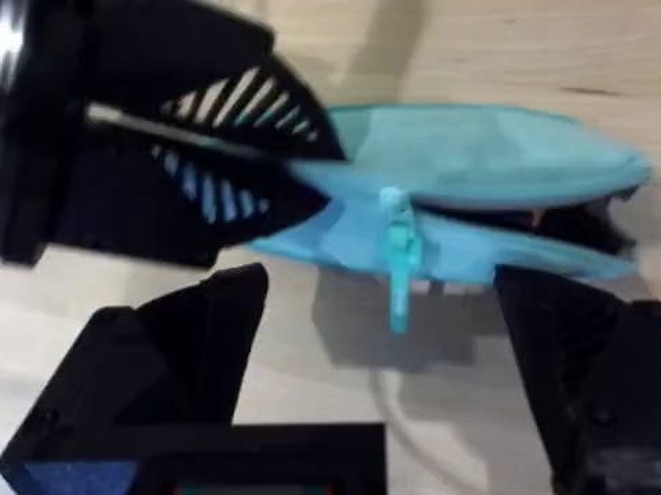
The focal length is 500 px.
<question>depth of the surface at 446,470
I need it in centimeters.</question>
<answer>27.9 cm</answer>
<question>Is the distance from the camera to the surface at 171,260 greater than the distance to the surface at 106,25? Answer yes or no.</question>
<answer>Yes</answer>
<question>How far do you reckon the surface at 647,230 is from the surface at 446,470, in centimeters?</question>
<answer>16.9 cm</answer>
